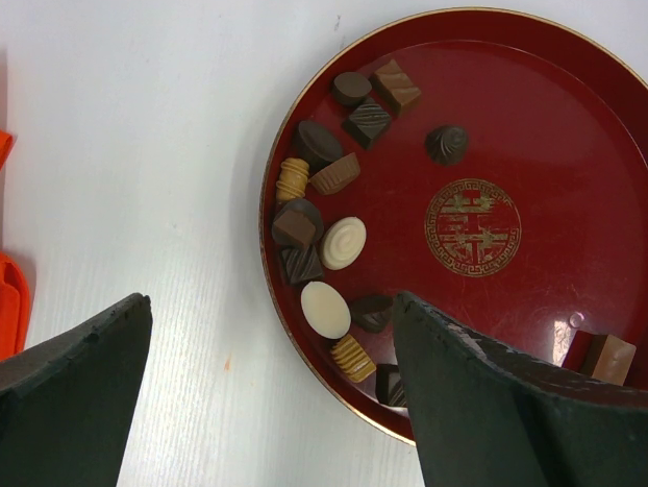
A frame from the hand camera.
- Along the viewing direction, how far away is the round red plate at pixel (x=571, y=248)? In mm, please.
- Around 319 millimetres.
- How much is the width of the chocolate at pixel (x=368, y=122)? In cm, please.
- 2.8 centimetres wide.
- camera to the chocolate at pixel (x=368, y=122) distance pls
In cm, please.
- Approximately 31.0 centimetres.
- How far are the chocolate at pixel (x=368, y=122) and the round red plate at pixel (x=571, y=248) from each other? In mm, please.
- Estimated: 171 millimetres.
